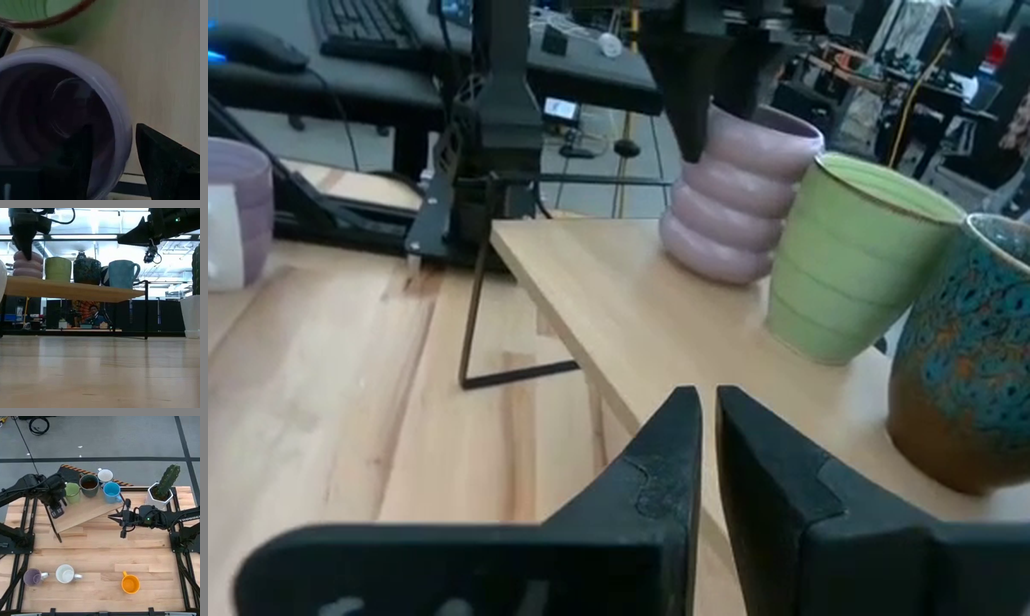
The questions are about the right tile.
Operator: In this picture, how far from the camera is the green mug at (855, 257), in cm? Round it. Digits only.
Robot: 27
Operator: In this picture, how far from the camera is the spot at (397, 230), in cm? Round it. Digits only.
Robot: 58
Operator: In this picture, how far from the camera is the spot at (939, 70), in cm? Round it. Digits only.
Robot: 359
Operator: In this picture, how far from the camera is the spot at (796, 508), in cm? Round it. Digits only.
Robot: 6
